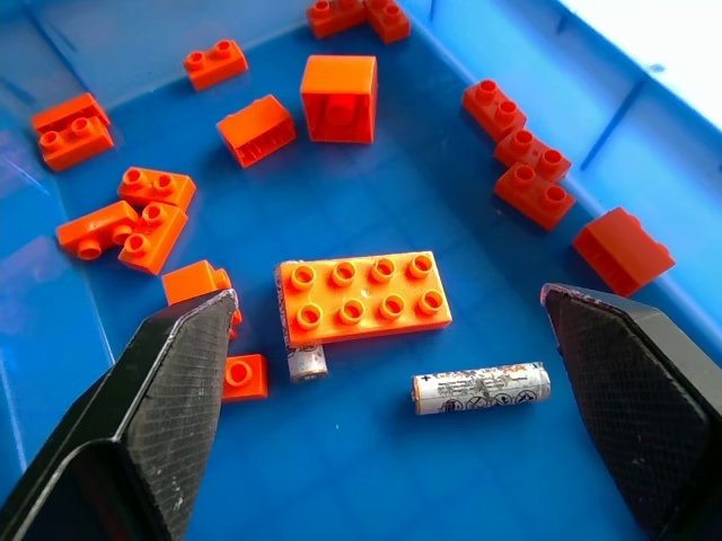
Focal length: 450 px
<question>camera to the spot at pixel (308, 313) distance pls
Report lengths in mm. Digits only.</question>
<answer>159</answer>
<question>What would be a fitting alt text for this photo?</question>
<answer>Orange toy bricks and two small batteries lie in a blue bin between black gripper fingers.</answer>
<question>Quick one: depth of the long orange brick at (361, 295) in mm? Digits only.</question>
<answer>166</answer>
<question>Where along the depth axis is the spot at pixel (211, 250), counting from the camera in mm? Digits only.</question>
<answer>195</answer>
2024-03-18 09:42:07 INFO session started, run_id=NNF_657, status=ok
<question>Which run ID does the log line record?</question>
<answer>NNF_657</answer>
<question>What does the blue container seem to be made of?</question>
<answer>It seems to be made of smooth plastic.</answer>
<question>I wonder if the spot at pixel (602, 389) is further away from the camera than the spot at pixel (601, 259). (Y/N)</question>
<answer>N</answer>
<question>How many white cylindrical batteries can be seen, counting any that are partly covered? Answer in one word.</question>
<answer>Two</answer>
